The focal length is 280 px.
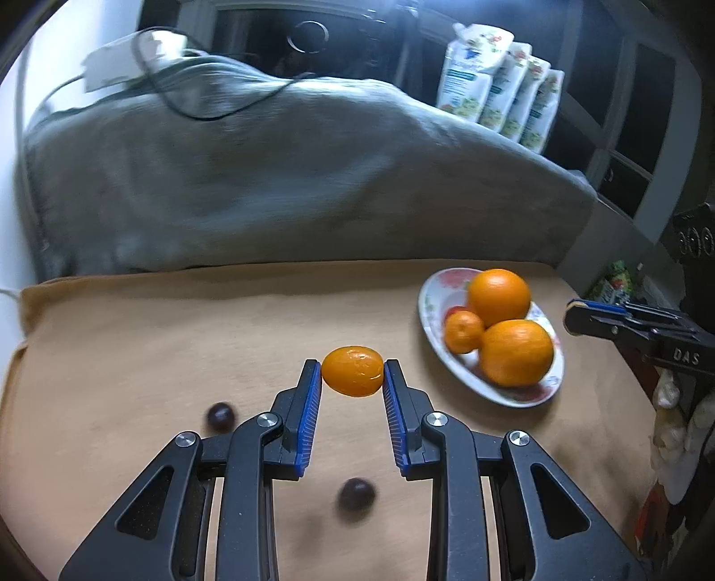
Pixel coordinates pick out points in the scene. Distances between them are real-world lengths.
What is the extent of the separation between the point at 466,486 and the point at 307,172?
0.23m

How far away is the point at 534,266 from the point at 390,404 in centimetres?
44.1

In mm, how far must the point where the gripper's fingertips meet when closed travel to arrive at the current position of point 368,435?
83

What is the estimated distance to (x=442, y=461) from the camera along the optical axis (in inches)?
2.43

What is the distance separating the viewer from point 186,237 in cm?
20.7

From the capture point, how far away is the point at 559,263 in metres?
0.44

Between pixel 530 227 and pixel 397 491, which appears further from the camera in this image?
pixel 530 227

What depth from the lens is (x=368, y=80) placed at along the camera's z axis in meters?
0.20

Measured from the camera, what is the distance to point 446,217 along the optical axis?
28.7 centimetres

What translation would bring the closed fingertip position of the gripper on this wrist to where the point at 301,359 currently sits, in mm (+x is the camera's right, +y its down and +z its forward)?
(-41, 15, 87)

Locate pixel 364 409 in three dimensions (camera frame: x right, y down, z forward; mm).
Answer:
(10, 85, 196)

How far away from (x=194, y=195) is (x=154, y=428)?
0.608ft

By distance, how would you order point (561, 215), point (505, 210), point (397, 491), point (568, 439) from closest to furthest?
point (397, 491), point (568, 439), point (505, 210), point (561, 215)

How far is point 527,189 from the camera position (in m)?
0.29

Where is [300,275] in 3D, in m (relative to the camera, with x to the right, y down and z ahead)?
(-0.052, -0.022, 0.276)

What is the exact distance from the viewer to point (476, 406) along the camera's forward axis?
0.21m

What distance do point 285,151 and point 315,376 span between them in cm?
18.0

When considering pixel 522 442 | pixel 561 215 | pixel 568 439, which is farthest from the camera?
pixel 561 215

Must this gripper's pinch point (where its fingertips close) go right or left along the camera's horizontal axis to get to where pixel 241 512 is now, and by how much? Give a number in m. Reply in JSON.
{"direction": "left", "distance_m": 0.024}

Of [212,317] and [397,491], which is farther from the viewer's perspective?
[212,317]

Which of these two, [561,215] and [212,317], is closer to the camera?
[212,317]

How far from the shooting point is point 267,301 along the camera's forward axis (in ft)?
0.82

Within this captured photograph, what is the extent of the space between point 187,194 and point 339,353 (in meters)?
0.18

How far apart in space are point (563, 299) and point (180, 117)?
55.9cm

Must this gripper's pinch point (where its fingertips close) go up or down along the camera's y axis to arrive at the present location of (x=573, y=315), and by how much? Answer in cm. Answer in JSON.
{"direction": "up", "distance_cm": 2.2}

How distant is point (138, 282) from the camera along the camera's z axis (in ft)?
0.72

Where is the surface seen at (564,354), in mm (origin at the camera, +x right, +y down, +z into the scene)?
(278, 74, 275)
